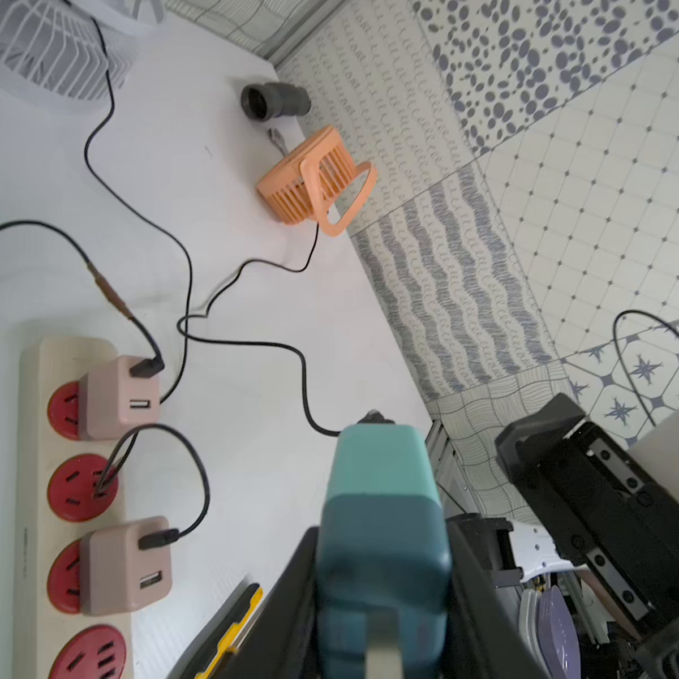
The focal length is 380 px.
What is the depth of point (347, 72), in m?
0.655
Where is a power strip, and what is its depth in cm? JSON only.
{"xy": [69, 644], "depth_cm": 20.0}
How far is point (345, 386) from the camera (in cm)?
53.3
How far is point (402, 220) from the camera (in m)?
0.686
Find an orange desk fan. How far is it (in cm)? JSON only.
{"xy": [304, 185], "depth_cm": 47.9}
